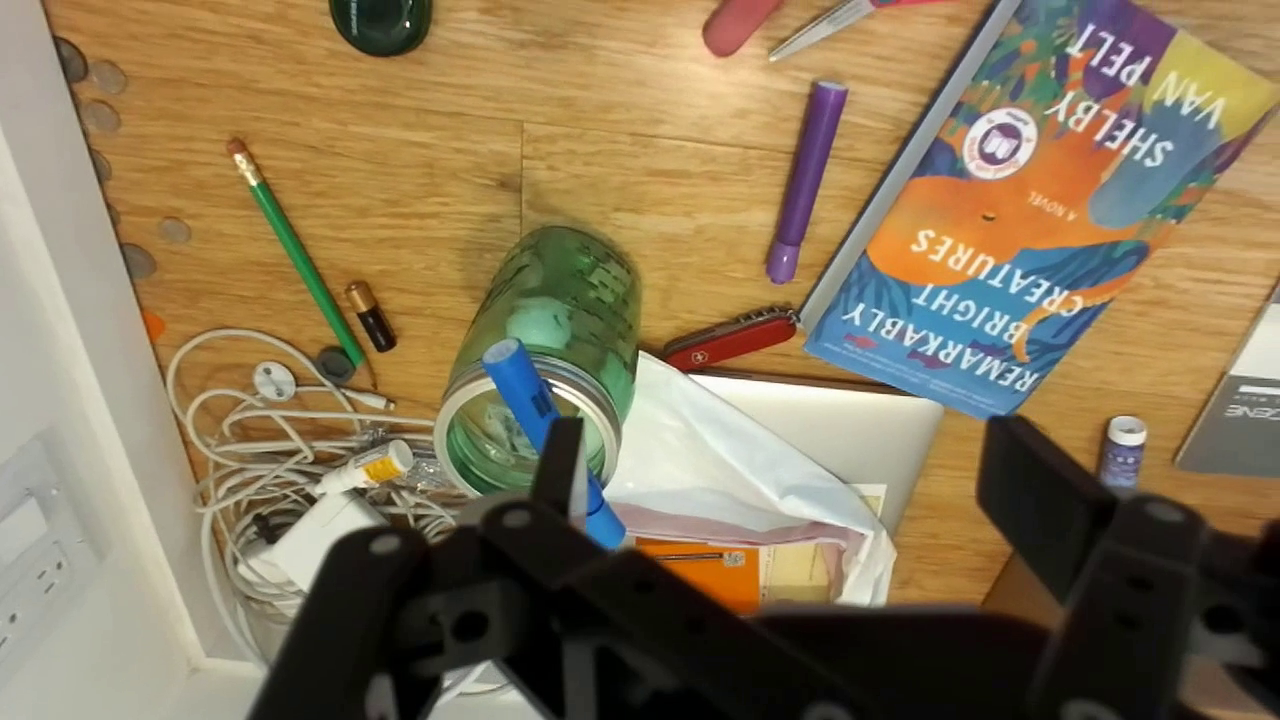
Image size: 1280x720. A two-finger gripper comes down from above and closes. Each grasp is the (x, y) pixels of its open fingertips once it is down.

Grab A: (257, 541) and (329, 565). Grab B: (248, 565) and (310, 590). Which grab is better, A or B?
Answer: A

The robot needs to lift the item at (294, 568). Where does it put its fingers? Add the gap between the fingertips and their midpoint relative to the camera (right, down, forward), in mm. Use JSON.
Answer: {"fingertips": [[262, 539], [325, 564]], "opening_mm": 49, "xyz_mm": [-264, 141, 554]}

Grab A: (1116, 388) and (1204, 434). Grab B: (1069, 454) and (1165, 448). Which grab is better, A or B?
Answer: B

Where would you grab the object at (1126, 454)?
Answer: [[1085, 452], [1149, 442]]

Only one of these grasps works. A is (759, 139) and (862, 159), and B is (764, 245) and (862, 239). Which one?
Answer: A

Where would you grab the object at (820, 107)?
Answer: [[768, 180], [832, 192]]

